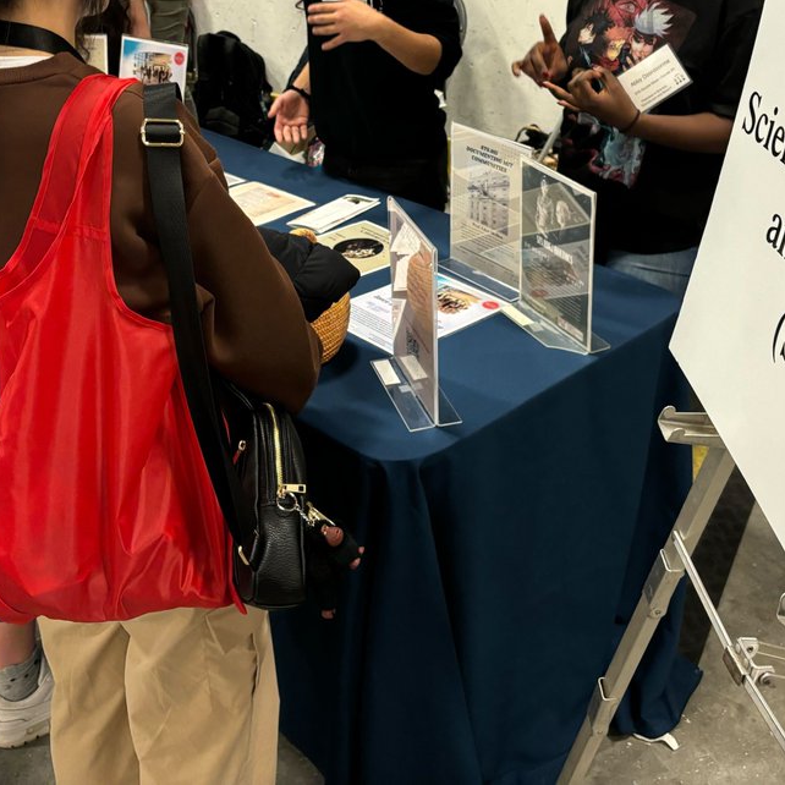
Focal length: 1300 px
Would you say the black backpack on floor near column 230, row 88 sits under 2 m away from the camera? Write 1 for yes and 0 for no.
0
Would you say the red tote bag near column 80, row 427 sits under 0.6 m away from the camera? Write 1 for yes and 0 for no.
0
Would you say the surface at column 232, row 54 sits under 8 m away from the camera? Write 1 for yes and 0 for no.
1
